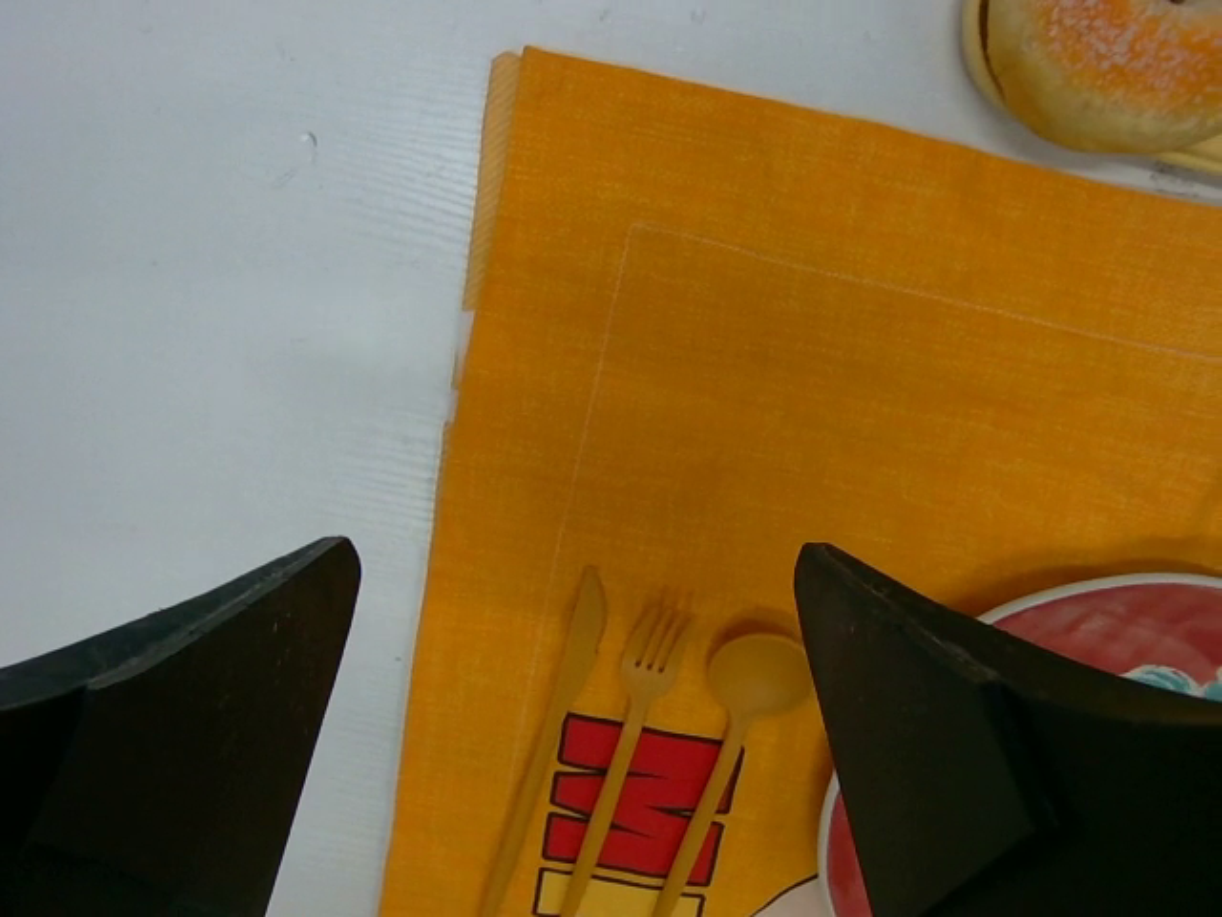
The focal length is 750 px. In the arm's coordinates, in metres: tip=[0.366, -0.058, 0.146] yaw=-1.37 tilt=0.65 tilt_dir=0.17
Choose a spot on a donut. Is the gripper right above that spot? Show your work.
Donut: at (1100, 75)
Where the gripper would land: (582, 436)
Offset right in the image ≈ 0.141 m
Offset up in the image ≈ 0.109 m
Image right, in the arm's axes = (cos(yaw), sin(yaw)) = (cos(-1.37), sin(-1.37)) = (0.199, -0.980)
Image up, in the arm's axes = (-sin(yaw), cos(yaw)) = (0.980, 0.199)
Move = offset right × image right + offset up × image up = 0.141 × (0.199, -0.980) + 0.109 × (0.980, 0.199) = (0.135, -0.116) m
Goal = tip + move = (0.366, -0.058) + (0.135, -0.116) = (0.501, -0.174) m
Length of the move = √(0.135² + (-0.116)²) = 0.178 m
Lined up (within 0.02 m)? 0.178 ≥ 0.02, so no
